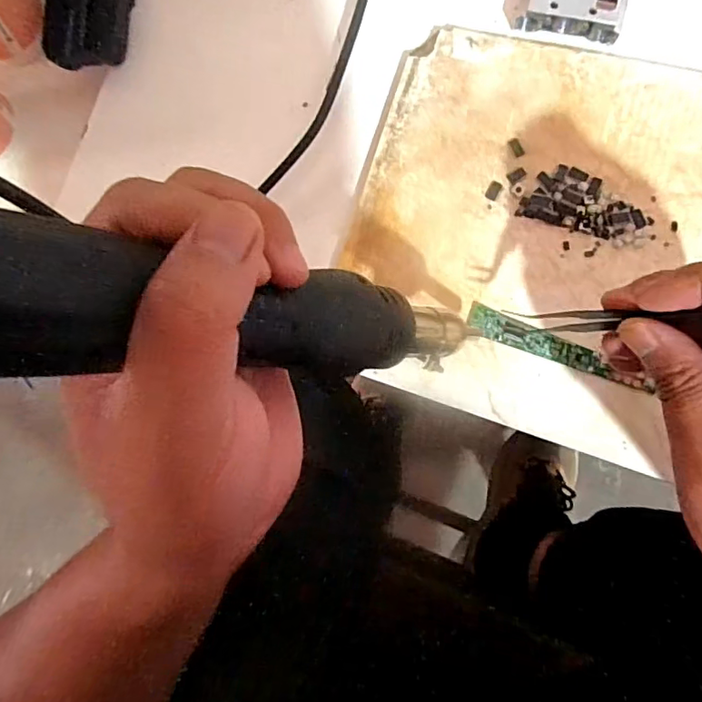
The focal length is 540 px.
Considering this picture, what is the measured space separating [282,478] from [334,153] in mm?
197

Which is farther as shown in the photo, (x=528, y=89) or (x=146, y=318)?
(x=528, y=89)

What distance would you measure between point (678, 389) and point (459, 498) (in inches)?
31.57

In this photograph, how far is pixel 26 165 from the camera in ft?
1.180

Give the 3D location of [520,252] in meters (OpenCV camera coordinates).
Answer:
(0.094, -0.056, 0.290)

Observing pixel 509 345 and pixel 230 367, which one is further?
pixel 509 345

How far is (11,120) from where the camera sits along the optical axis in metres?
0.342

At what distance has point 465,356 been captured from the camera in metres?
0.295

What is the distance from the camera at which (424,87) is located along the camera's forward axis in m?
0.296

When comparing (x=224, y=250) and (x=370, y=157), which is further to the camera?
(x=370, y=157)

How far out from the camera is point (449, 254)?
295mm

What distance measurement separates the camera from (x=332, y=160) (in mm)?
309

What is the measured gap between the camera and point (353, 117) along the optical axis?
0.308 m

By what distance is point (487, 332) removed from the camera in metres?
0.291

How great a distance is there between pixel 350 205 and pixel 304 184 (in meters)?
0.029

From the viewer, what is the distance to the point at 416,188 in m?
0.298

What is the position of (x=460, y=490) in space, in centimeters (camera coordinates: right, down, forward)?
(19.1, 23.5, 96.1)

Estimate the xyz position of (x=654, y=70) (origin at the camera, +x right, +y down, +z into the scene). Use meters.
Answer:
(0.170, -0.158, 0.281)

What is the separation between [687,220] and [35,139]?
0.411 metres

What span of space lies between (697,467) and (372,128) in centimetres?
23.7

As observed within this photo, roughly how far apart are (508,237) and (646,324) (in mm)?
106
